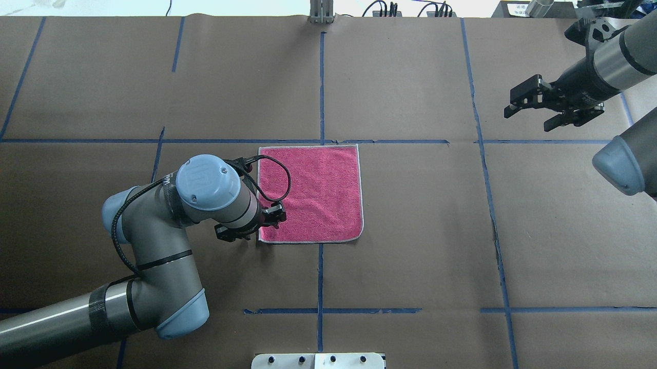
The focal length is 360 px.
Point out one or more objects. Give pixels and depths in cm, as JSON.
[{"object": "dark box under cup", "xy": [529, 8], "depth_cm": 109.0}, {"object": "metal cup", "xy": [536, 8], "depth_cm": 107.9}, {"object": "white mounting plate", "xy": [350, 361], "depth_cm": 71.0}, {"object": "aluminium frame post", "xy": [321, 12], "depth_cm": 99.2}]
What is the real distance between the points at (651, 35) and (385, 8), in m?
0.809
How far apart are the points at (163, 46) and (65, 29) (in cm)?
29.6
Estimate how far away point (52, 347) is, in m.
0.461
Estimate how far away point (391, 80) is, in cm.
96.8
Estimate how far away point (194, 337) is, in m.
0.733
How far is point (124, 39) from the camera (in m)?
1.005
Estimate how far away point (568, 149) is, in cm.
89.4
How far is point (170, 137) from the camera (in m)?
0.897
